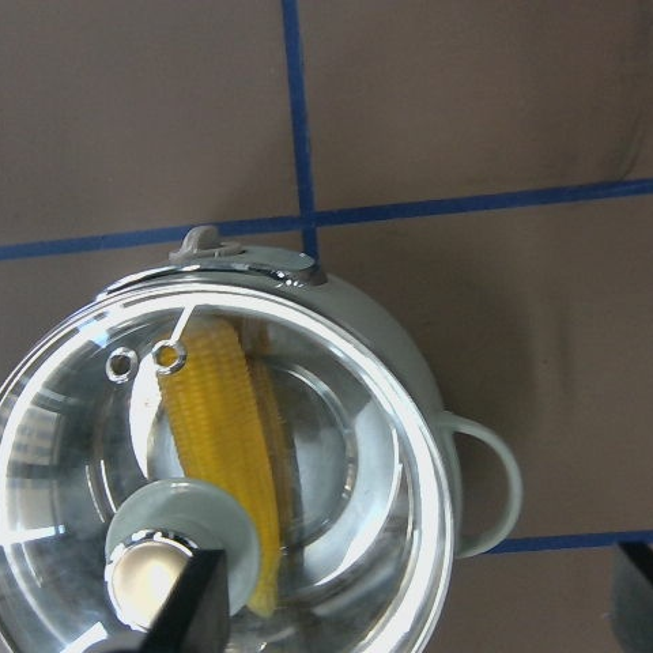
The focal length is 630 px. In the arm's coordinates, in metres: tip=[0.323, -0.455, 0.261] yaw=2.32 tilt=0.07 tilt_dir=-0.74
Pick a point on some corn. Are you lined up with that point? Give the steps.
Corn: pixel (208, 397)
Going straight down, the gripper lands at: (414, 421)
Gap right in the image ~ -0.108 m
Gap up in the image ~ 0.005 m
Image right, in the arm's axes = (cos(yaw), sin(yaw)) = (cos(2.32), sin(2.32)) = (-0.681, 0.732)
Image up, in the arm's axes = (-sin(yaw), cos(yaw)) = (-0.732, -0.681)
Move = gap right * image right + gap up * image up = -0.108 * (-0.681, 0.732) + 0.005 * (-0.732, -0.681) = (0.070, -0.082) m
New position = tip + move = (0.323, -0.455) + (0.070, -0.082) = (0.393, -0.537) m
Distance to move = sqrt(0.070**2 + (-0.082)**2) = 0.108 m
Lined up (within 0.02 m)? 0.108 >= 0.02, so no
